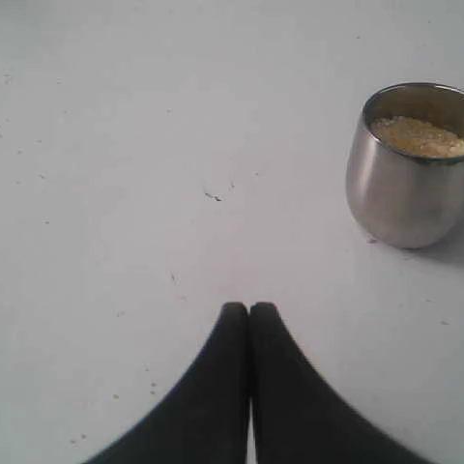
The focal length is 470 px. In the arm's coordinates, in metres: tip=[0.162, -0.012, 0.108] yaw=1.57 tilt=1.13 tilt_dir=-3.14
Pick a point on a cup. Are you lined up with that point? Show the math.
Cup: pixel (420, 165)
Going straight down, the gripper lands: below the image
Error right in the image ≈ 0.080 m
Error up in the image ≈ 0.109 m
Image right, in the arm's axes = (cos(yaw), sin(yaw)) = (cos(1.57), sin(1.57)) = (0.001, 1.000)
Image up, in the arm's axes = (-sin(yaw), cos(yaw)) = (-1.000, 0.001)
Move = error right × image right + error up × image up = 0.080 × (0.001, 1.000) + 0.109 × (-1.000, 0.001) = (-0.109, 0.080) m
Goal = tip + move = (0.162, -0.012) + (-0.109, 0.080) = (0.053, 0.068) m
Distance to move = √((-0.109)² + 0.080²) = 0.135 m
Lined up (within 0.02 m)? 0.135 ≥ 0.02, so no
